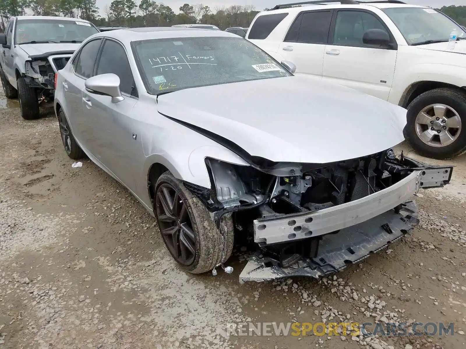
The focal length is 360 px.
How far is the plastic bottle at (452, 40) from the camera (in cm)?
469.5
